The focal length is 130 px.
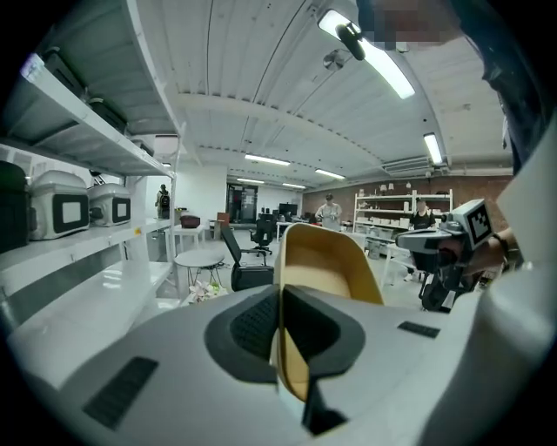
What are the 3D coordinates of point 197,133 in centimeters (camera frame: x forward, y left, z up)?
(242.8, 189.2, 204.0)

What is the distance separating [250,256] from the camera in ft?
10.200

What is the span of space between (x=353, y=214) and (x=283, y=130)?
4039 mm

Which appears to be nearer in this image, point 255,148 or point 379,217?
point 255,148

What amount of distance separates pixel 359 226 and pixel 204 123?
206.38 inches

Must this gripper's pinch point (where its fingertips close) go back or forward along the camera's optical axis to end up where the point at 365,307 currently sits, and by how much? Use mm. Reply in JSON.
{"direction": "back", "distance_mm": 51}

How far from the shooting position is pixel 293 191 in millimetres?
5497

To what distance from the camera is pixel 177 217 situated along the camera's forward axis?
11.351ft

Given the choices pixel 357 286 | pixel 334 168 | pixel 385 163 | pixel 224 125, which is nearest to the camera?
pixel 357 286

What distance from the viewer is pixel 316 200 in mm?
5285

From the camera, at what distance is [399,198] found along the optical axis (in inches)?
116.59

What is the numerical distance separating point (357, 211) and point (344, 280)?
196.93 inches

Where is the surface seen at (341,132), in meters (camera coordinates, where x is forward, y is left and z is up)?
(2.258, -1.291, 1.829)

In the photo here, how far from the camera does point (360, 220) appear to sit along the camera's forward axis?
4.137 m

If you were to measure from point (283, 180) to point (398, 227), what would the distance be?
14.094ft

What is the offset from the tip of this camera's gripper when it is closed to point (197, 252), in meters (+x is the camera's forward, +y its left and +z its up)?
(1.184, 0.918, -0.292)

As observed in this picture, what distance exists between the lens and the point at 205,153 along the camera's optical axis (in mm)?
3149

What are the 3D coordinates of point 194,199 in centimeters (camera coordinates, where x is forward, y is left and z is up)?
(404.9, 293.3, 76.5)

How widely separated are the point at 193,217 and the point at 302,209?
14.409 feet

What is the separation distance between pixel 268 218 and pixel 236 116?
2.230 m

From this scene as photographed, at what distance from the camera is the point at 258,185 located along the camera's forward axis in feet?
16.984

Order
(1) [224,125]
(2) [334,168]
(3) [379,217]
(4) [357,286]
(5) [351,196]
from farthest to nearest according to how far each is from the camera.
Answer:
(5) [351,196] > (2) [334,168] > (3) [379,217] > (1) [224,125] > (4) [357,286]

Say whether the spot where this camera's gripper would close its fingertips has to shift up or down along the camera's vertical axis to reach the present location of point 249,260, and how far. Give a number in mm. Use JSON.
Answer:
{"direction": "down", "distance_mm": 837}

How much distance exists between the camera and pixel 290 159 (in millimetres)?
3959

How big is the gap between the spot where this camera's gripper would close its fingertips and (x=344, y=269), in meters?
0.091

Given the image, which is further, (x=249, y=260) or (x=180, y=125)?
(x=249, y=260)

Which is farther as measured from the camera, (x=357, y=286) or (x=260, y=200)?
(x=260, y=200)
